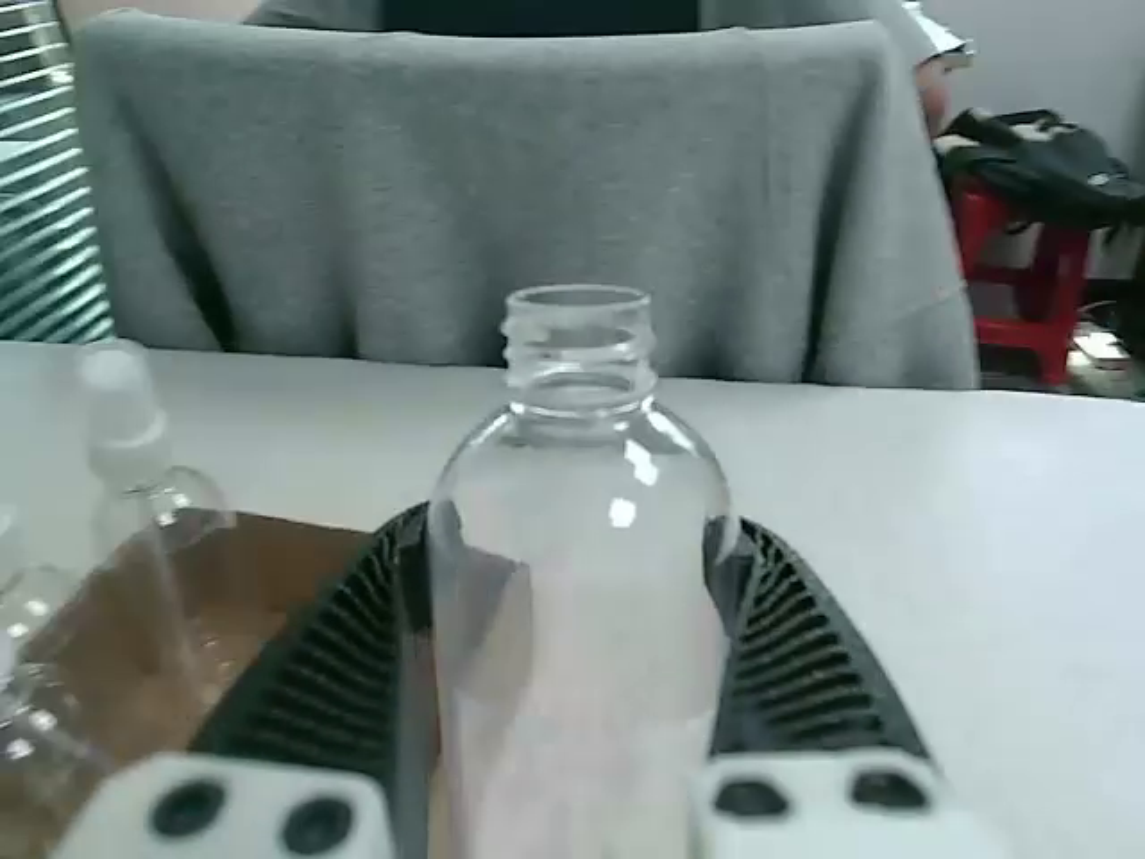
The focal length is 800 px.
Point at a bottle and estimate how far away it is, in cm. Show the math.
Pixel: (582, 519)
Edges: (432, 572), (718, 572)
Span in the image = 718 - 432 = 286 px
Physical span ≈ 4.2 cm
Distance = focal length · physical span / span in the image = 800 · 4.2 / 286 = 11.7 cm
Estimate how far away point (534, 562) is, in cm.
11.1
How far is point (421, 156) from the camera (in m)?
0.517
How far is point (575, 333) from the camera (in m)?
0.113
